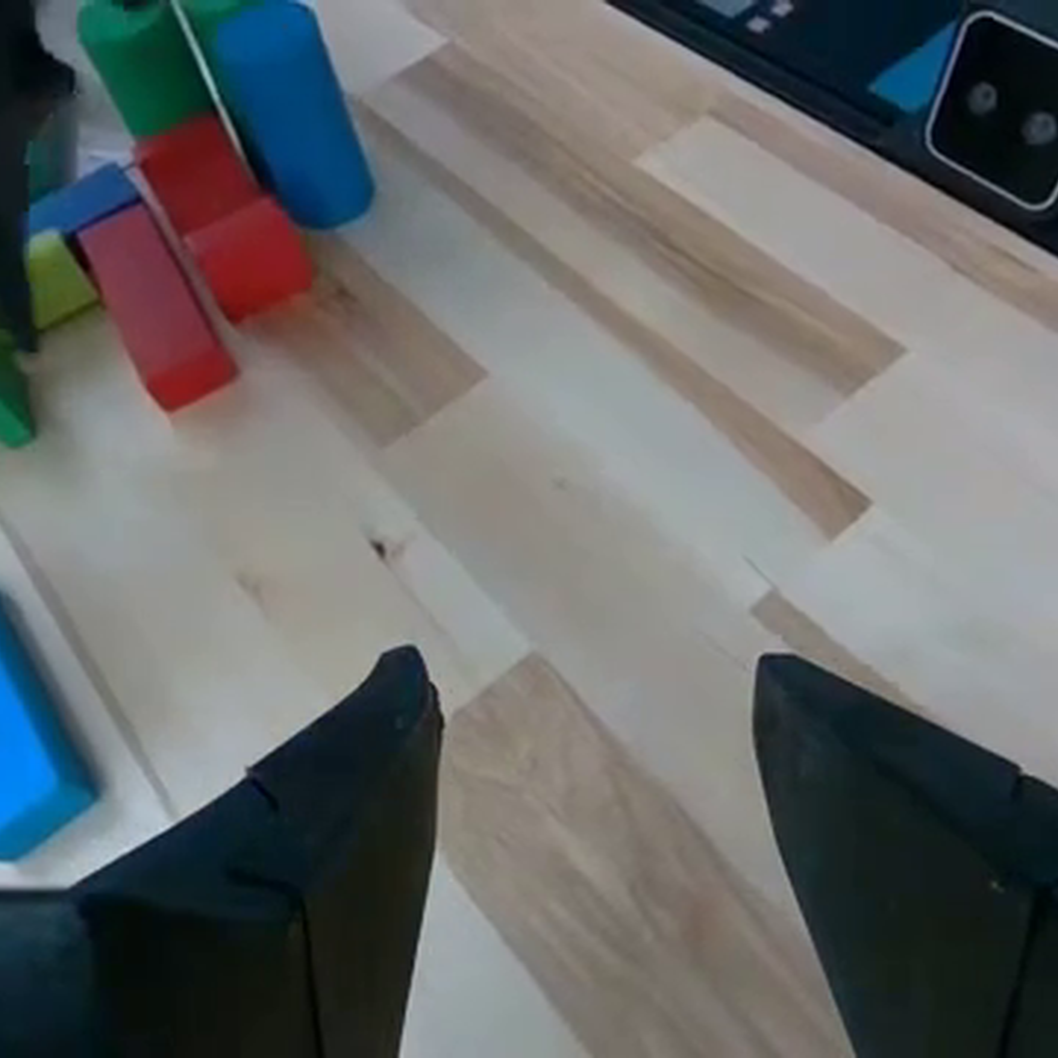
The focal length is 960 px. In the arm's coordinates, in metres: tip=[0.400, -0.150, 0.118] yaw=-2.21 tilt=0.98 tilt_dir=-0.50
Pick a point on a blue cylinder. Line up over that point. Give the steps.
Blue cylinder: at (295, 119)
Spot straight below the gripper: (660, 926)
Error right in the picture ≈ -0.084 m
Error up in the picture ≈ 0.213 m
Picture right, in the arm's axes = (cos(yaw), sin(yaw)) = (cos(-2.21), sin(-2.21)) = (-0.597, -0.803)
Picture up, in the arm's axes = (-sin(yaw), cos(yaw)) = (0.803, -0.597)
Move = error right × picture right + error up × picture up = -0.084 × (-0.597, -0.803) + 0.213 × (0.803, -0.597) = (0.221, -0.060) m
New position = tip + move = (0.400, -0.150) + (0.221, -0.060) = (0.621, -0.210) m
Length of the move = √(0.221² + (-0.060)²) = 0.229 m
Lined up to begin with (within 0.02 m)? 0.229 ≥ 0.02, so no
